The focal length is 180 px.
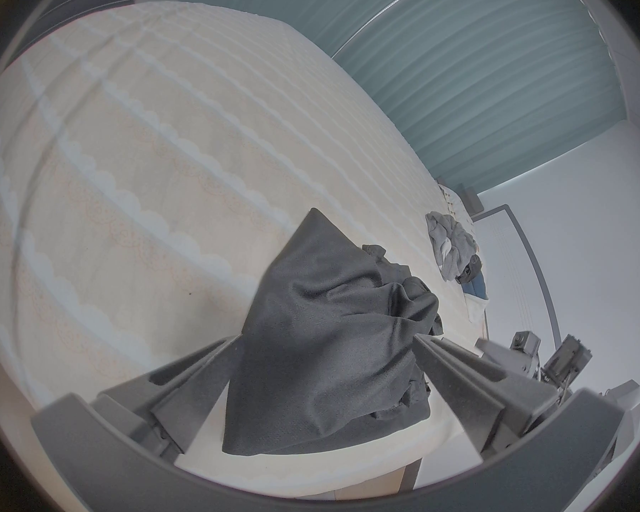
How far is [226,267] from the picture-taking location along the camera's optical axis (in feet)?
0.433

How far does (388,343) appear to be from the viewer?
172mm

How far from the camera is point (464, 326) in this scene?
20.84 inches

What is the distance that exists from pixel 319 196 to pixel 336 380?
0.664 ft

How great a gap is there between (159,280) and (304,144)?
0.806 feet

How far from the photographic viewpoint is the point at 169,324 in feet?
0.308

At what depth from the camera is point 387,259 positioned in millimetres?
289

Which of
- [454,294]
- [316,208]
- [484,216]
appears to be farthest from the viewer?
[484,216]

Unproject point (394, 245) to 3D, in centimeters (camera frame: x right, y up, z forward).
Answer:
(13.6, 1.8, 32.1)

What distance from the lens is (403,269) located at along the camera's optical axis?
0.955 ft

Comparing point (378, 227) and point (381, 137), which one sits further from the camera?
point (381, 137)

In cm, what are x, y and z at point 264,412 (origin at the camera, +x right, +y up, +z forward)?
(-3.9, -10.9, 10.3)

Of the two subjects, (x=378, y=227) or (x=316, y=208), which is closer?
(x=316, y=208)

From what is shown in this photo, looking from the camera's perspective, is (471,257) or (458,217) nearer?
(471,257)

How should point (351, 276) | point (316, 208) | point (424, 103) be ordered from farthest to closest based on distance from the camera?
1. point (424, 103)
2. point (316, 208)
3. point (351, 276)

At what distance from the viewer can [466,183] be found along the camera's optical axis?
4.431 ft

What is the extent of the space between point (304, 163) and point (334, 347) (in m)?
0.220

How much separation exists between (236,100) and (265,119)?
48 millimetres

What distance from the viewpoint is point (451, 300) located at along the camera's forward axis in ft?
1.586

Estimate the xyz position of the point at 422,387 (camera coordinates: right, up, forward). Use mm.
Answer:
(157, -207, 225)

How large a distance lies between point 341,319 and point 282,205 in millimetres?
127

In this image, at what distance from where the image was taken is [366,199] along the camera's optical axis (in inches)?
12.11

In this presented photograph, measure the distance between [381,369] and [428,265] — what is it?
345 mm
